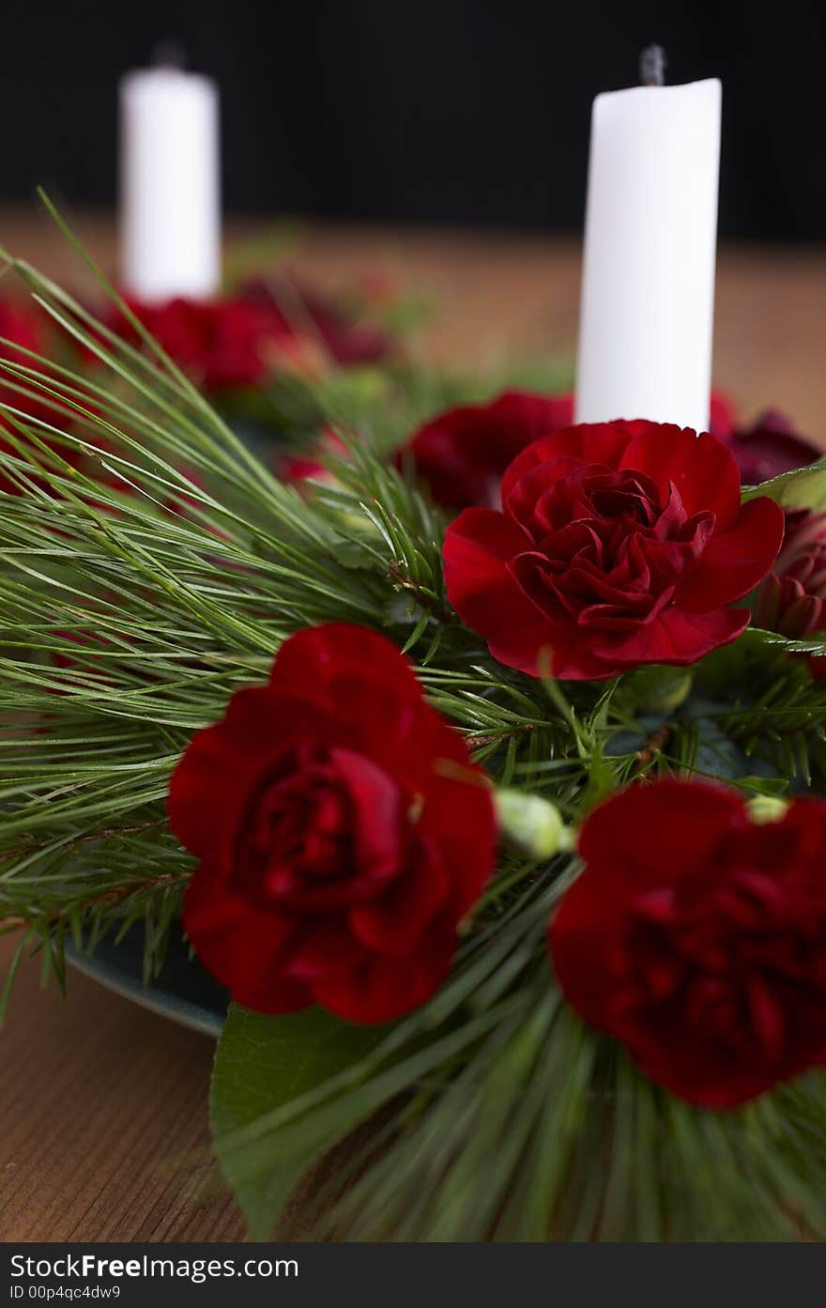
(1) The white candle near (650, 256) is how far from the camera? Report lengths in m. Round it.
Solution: 0.39
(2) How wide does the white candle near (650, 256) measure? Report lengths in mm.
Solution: 23
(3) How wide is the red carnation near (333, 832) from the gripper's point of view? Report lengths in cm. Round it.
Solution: 5
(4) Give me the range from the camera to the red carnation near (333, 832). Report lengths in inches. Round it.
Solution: 11
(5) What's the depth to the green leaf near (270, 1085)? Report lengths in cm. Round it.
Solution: 29
